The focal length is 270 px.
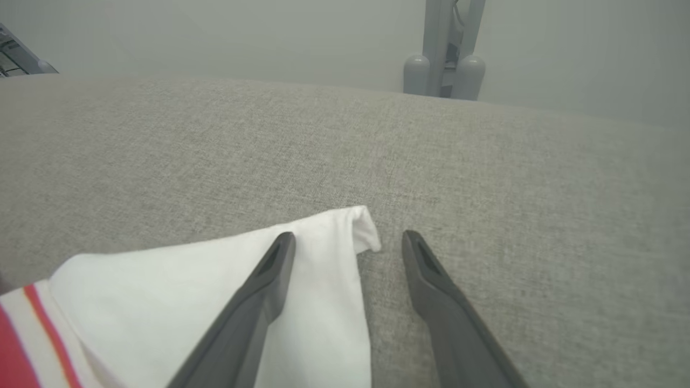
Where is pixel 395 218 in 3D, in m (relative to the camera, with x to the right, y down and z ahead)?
(0.022, 0.002, 0.116)

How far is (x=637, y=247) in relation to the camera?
9.5 cm

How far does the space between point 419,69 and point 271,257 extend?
1.339 ft

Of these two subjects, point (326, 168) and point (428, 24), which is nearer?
point (326, 168)

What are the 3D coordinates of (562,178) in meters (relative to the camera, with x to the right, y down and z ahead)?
(0.098, -0.016, 0.117)

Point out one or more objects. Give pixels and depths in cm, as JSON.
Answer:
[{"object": "plain pale grey wall", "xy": [215, 37], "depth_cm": 46.3}, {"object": "grey metal post", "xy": [445, 33], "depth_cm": 35.5}]

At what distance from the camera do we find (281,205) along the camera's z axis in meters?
0.128

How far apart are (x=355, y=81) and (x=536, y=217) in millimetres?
412

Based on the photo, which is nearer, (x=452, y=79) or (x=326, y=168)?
(x=326, y=168)

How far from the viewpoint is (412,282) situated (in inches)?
3.52

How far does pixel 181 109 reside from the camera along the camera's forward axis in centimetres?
19.7

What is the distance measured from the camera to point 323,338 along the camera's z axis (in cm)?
8.4

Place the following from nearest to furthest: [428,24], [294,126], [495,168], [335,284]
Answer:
1. [335,284]
2. [495,168]
3. [294,126]
4. [428,24]

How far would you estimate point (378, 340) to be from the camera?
89 millimetres

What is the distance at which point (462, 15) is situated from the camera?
335 mm

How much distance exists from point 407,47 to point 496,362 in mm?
427

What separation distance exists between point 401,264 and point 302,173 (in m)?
0.070

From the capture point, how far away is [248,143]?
159 millimetres
